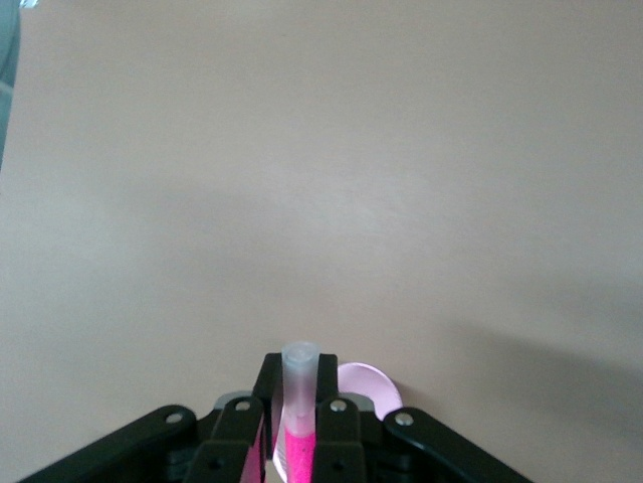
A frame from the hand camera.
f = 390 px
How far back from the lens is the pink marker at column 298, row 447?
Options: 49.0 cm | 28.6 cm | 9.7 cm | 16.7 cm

16.7 cm

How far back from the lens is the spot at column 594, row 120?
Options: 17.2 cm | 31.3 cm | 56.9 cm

31.3 cm

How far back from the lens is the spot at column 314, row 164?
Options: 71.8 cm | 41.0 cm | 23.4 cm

41.0 cm

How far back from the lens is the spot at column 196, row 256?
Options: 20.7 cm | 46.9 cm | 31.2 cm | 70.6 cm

46.9 cm

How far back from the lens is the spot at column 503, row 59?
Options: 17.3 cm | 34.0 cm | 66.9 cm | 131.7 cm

34.0 cm

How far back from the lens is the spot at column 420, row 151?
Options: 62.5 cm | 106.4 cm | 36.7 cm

36.7 cm

